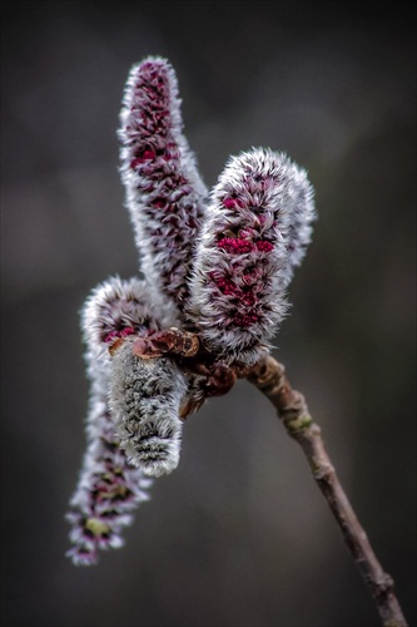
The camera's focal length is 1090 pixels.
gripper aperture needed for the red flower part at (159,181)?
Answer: Probably around 11 millimetres.
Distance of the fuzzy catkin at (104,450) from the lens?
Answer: It's roughly 178 millimetres from the lens.
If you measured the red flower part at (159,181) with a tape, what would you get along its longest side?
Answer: 40 millimetres end to end.
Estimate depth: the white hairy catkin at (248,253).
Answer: The camera is 151 millimetres from the white hairy catkin at (248,253).
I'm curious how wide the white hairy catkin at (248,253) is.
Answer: 14 millimetres
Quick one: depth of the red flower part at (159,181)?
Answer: Roughly 164 millimetres from the viewpoint.
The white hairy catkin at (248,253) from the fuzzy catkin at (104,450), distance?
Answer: The distance is about 47 millimetres.
